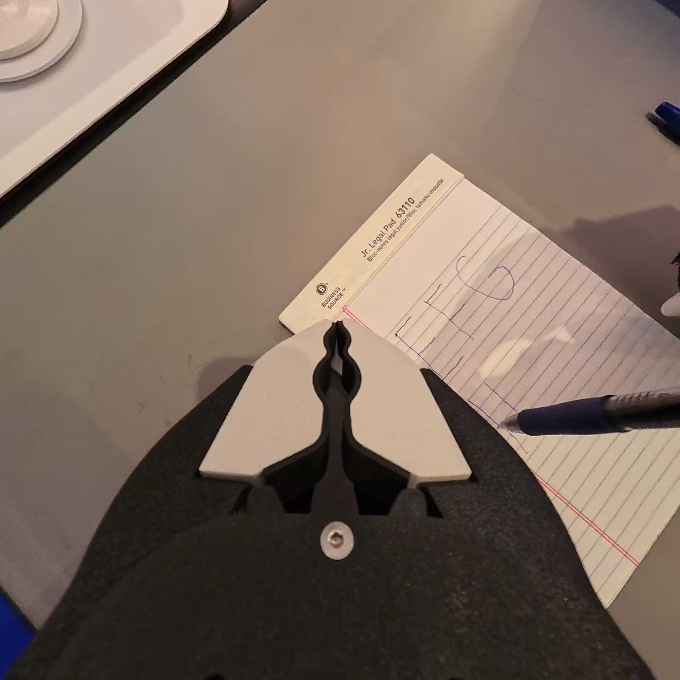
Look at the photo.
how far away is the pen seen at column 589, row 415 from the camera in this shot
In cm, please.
9.2cm
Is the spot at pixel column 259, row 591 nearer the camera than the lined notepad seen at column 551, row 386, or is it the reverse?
the spot at pixel column 259, row 591
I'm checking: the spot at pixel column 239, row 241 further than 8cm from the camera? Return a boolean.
true
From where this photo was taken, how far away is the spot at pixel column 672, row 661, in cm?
12.6cm
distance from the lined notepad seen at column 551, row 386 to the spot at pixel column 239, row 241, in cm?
18.0cm
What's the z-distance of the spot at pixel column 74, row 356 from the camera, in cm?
14.7cm
